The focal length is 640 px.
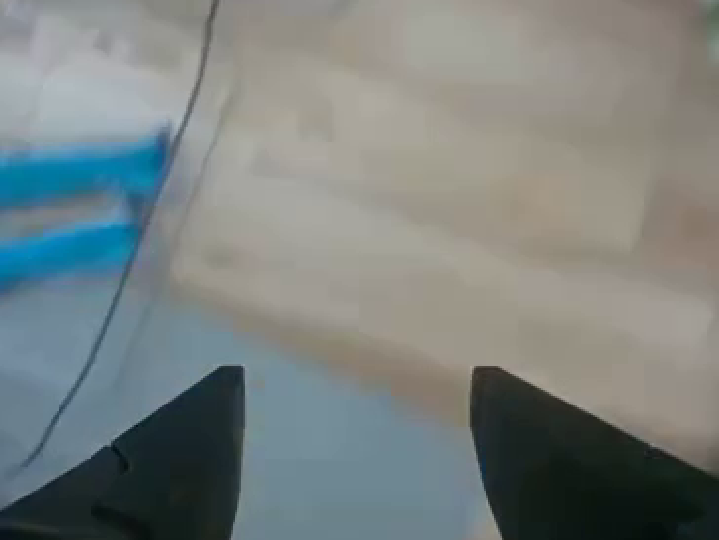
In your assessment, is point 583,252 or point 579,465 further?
point 583,252

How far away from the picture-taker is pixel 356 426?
0.374 m

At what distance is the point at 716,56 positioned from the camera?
14.93 inches

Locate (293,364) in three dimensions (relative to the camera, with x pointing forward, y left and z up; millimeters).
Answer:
(373, 39, -55)

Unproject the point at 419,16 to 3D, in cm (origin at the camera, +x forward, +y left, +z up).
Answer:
(37.5, -3.4, 14.5)

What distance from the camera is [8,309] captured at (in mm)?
369

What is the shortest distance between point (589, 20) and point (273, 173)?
198 mm

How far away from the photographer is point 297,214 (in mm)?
373

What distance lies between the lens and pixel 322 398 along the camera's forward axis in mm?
373

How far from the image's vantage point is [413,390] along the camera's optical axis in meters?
0.375

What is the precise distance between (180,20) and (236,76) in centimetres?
4.7

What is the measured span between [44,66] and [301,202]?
0.177 metres

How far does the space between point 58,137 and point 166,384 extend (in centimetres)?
16.2

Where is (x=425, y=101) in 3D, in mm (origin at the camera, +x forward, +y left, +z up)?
(375, -37, 96)

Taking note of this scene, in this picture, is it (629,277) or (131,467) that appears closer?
(131,467)

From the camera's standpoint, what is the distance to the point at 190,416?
82 mm

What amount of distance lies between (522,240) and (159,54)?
0.238 meters

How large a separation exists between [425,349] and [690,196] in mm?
171

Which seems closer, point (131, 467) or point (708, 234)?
point (131, 467)

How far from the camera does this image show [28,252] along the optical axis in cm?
34.5

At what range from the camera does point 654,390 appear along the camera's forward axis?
0.379m
